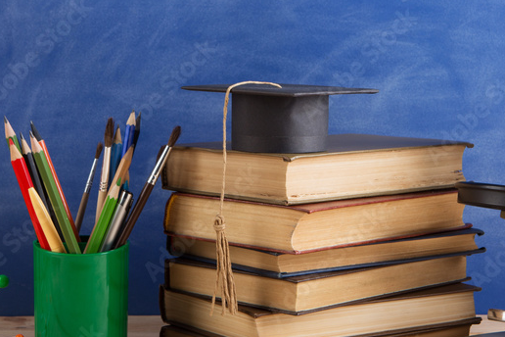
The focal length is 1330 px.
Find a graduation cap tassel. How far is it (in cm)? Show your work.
Location: (219, 226)
Endpoints: (223, 312), (235, 83)
Size in pixels = √((235 - 223)² + (312 - 83)²) = 229 px
True size ≈ 15.3 cm
Depth = focal length · true size / size in pixels = 1330 · 15.3 / 229 = 88.9 cm
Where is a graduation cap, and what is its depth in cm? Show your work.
Location: (280, 116)
Endpoints: (184, 88), (376, 92)
Size in pixels = √((376 - 184)² + (92 - 88)²) = 192 px
True size ≈ 12.9 cm
Depth = focal length · true size / size in pixels = 1330 · 12.9 / 192 = 89.4 cm
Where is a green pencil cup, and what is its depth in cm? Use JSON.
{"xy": [80, 313], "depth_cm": 88.1}
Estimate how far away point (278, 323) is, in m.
0.869
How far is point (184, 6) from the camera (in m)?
1.085
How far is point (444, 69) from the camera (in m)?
1.103
